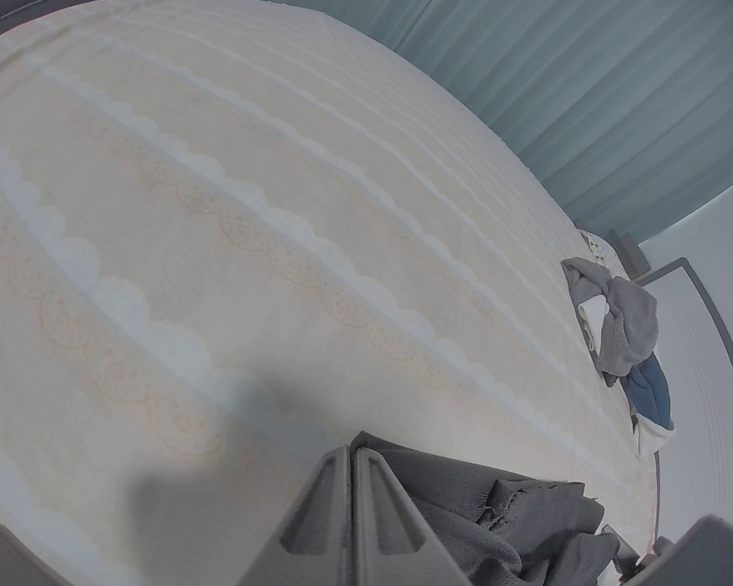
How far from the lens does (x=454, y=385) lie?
0.444 ft

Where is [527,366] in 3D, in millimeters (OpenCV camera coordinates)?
(134, 58, 190)

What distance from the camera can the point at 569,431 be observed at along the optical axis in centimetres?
19.2

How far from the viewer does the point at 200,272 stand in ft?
0.300

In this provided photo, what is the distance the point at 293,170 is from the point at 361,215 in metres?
0.050

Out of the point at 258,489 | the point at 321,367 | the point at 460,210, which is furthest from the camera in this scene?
the point at 460,210

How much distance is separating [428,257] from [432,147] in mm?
210

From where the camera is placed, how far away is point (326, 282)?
0.122 m

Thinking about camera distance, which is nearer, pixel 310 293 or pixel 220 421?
pixel 220 421

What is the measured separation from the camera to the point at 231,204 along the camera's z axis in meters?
0.114

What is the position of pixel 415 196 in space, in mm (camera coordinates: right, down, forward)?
(41, -81, 210)

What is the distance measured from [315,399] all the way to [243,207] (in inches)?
3.81

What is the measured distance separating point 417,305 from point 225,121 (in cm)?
17.2

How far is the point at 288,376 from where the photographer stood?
9.2cm

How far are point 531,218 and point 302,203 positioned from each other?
467 millimetres

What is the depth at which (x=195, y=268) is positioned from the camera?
0.299 ft

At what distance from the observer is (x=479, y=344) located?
16.6cm

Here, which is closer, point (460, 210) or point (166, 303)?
point (166, 303)

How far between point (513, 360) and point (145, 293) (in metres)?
0.229

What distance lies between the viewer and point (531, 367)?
0.194 meters

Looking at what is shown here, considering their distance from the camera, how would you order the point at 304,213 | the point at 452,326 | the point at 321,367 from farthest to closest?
the point at 452,326 > the point at 304,213 > the point at 321,367

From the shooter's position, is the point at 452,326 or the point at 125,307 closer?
the point at 125,307

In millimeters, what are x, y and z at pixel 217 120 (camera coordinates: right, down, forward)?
(-95, -116, 137)
